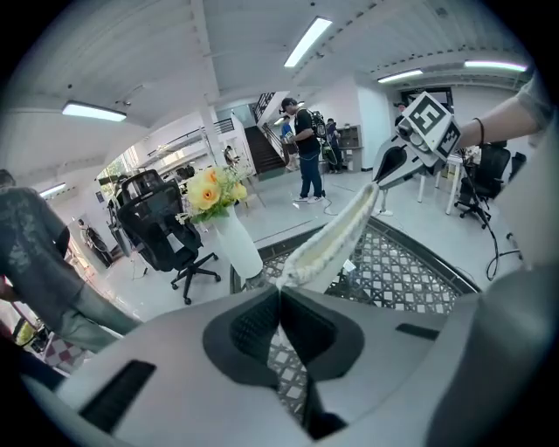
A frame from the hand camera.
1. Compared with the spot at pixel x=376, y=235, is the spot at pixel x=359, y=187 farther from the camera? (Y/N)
Y
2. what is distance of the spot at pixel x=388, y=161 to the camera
I'd say 0.7 ft.
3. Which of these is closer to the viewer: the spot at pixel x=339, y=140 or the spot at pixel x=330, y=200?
Pretty sure it's the spot at pixel x=330, y=200.
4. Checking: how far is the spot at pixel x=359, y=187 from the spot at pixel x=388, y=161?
Just about 9.0 ft.
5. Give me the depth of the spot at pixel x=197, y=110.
About 7.5 ft from the camera.
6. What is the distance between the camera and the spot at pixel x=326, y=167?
The depth is 12.7 ft.
